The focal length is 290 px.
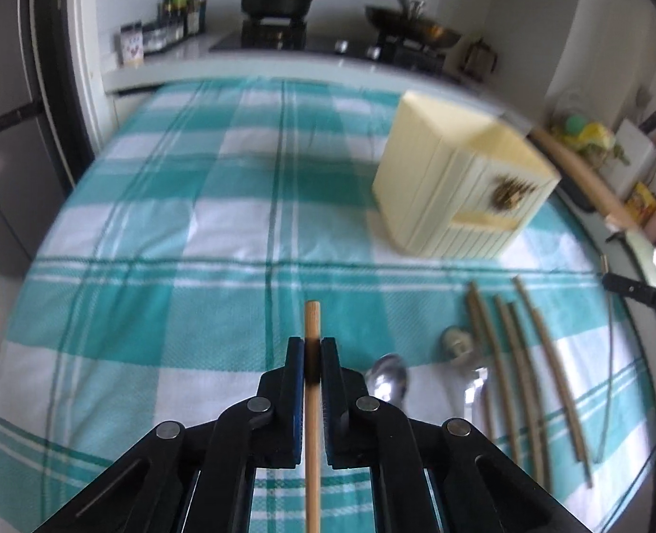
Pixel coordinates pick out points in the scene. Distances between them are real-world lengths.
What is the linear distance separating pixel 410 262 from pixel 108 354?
0.914 ft

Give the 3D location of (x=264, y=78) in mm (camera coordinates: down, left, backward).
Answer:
(-410, 131, -535)

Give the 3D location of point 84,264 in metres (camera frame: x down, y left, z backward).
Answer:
(-0.003, 0.230, -0.208)

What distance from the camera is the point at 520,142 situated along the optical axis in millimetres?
272

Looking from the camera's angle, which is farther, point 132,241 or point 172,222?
point 172,222

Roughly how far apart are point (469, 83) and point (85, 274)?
3.712 ft

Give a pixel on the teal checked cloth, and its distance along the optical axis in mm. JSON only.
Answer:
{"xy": [168, 241], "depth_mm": 243}

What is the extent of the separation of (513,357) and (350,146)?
0.339m

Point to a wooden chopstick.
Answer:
(312, 323)

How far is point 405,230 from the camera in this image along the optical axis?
0.897 ft

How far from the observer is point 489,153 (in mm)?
310

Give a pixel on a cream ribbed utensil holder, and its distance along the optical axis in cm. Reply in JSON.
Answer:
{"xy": [459, 185], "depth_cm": 21.5}

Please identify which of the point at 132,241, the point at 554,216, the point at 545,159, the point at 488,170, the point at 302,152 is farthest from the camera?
the point at 545,159

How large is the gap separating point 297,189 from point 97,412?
28.7 cm

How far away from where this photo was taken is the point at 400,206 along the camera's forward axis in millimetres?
275

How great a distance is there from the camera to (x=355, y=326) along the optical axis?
0.228 m

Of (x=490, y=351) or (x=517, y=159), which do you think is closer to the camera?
(x=490, y=351)

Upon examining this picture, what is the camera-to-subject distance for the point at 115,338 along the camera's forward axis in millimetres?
178

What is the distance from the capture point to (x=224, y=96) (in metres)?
0.460

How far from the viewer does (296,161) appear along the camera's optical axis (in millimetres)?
352
